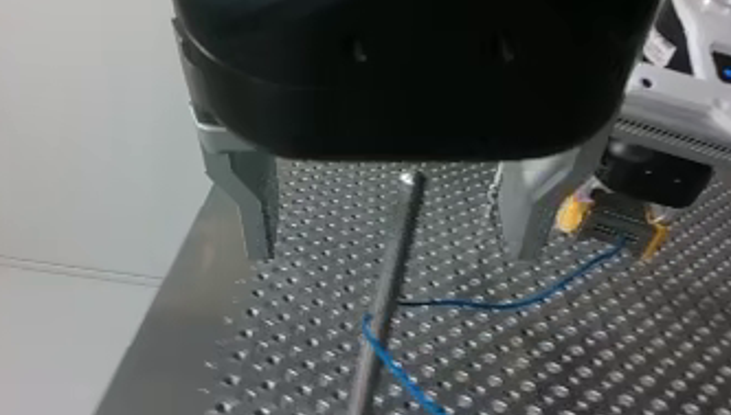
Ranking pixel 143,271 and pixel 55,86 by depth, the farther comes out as pixel 143,271.
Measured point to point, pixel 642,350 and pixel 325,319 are 0.2 meters apart.
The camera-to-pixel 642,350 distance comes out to 0.4 meters.
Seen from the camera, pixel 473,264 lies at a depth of 0.5 meters.
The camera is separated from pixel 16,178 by 1.3 meters.
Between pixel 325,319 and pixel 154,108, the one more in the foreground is pixel 325,319.
